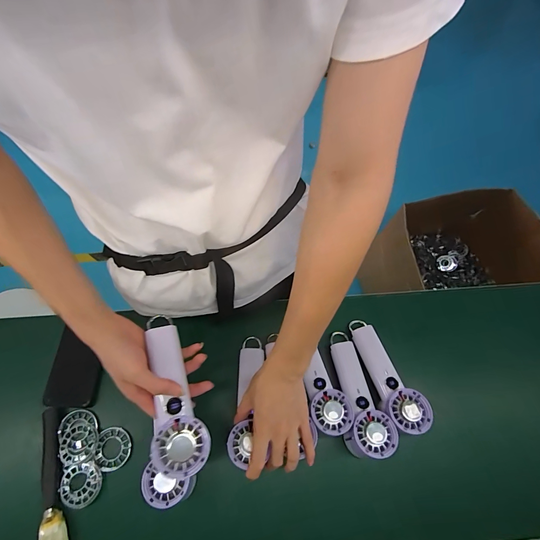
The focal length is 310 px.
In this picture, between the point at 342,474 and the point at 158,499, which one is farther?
the point at 342,474

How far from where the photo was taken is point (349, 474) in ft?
1.72

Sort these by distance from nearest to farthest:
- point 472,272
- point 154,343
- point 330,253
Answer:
point 330,253, point 154,343, point 472,272

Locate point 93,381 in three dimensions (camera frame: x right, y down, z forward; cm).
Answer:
(-29.5, 18.5, 50.4)

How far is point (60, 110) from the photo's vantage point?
188 mm

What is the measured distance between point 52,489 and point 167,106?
1.750 feet

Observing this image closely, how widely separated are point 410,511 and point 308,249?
488mm

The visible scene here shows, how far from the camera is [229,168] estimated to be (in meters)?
0.28

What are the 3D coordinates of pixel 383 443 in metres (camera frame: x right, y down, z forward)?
(0.162, 0.250, 0.450)

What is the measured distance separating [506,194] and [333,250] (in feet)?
3.69

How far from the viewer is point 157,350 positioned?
0.39m

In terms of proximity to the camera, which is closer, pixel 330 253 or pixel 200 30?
pixel 200 30

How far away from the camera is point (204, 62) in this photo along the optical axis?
198 millimetres

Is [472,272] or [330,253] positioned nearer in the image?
[330,253]

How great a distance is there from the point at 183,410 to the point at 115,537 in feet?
0.86

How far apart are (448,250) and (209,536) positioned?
4.212 ft

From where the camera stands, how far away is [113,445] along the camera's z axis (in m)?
0.47

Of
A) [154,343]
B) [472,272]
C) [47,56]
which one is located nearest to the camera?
[47,56]

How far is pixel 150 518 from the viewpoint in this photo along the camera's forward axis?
0.47 meters

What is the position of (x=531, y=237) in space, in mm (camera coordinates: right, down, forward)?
(825, -103, 1031)

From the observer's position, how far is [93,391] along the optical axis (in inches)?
19.55

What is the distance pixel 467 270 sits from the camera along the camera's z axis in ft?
4.22

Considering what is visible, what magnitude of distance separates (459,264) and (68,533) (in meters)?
1.43
